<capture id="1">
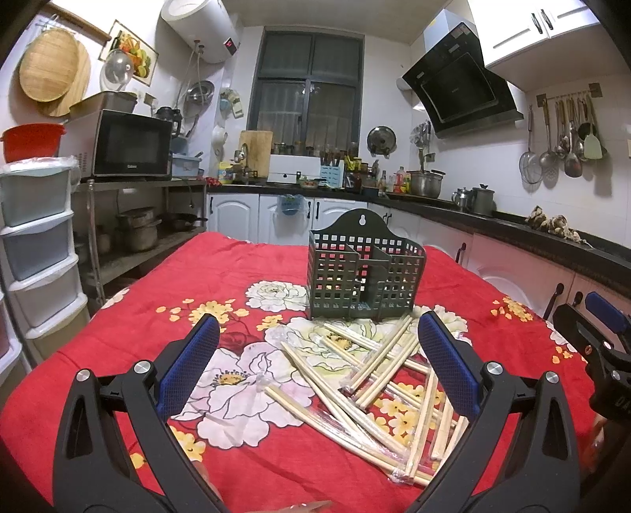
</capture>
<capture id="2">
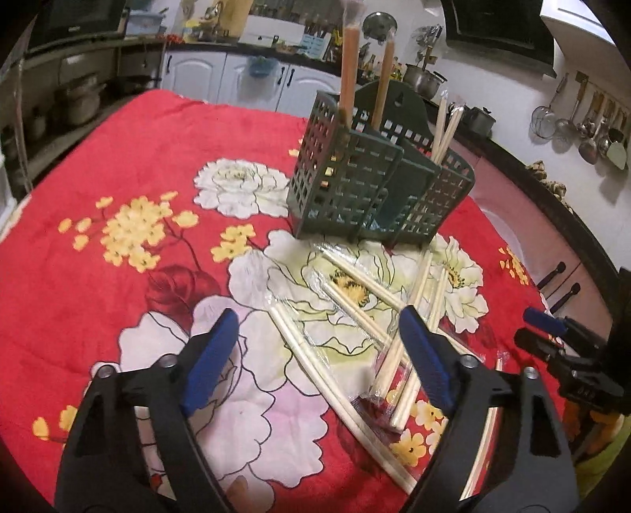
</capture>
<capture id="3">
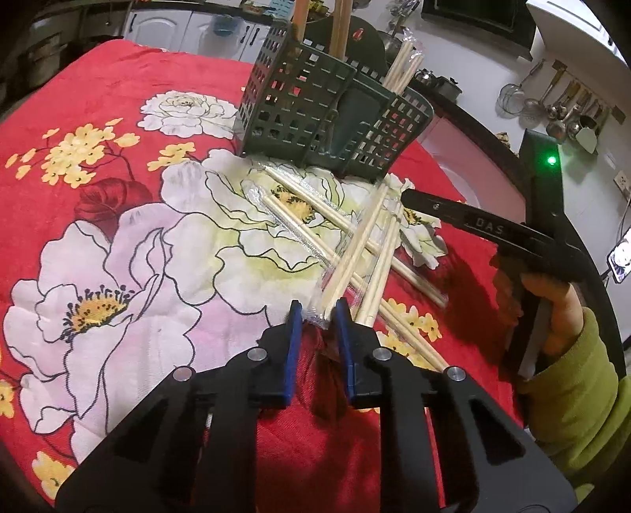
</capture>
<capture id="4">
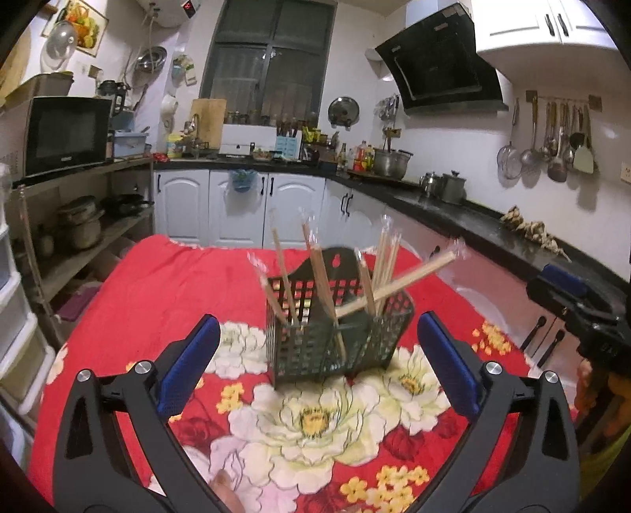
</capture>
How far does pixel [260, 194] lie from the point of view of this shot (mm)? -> 1635 mm
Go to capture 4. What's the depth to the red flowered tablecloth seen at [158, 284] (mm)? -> 405 mm
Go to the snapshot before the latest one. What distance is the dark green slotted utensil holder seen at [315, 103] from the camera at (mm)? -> 172 mm
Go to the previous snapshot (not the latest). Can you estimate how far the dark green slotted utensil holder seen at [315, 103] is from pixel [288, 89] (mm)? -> 27 mm
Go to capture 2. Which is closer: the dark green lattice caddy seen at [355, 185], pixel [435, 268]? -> the dark green lattice caddy seen at [355, 185]
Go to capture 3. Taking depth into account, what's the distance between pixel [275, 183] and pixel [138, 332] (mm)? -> 140 mm
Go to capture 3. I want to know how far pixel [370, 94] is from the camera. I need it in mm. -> 175 mm
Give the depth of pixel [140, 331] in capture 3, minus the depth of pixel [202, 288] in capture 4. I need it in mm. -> -348 mm
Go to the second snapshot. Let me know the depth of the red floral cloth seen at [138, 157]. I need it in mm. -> 225 mm
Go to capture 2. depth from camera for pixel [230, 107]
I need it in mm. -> 449 mm
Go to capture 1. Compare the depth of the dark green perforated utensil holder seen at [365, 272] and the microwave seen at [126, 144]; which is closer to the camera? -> the dark green perforated utensil holder
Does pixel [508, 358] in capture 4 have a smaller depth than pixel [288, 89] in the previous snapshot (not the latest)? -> no
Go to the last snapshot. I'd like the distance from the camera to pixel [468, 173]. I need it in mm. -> 1096 mm
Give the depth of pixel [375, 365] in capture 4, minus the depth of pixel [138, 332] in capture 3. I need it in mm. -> 239 mm
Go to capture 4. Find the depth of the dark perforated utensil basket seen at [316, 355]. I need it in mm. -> 268 mm
